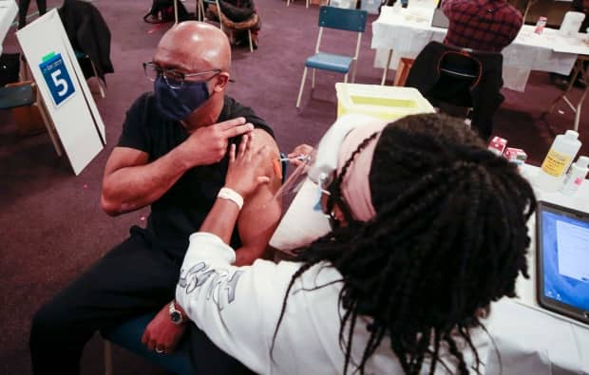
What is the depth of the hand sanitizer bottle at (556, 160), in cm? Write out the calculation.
Edges: (573, 130), (544, 190)
True span ≈ 23.6 cm
Span in the image = √((573 - 544)² + (190 - 130)²) = 67 px
Focal length ≈ 380 px
Distance from the camera = focal length · true span / span in the image = 380 · 23.6 / 67 = 133.9 cm
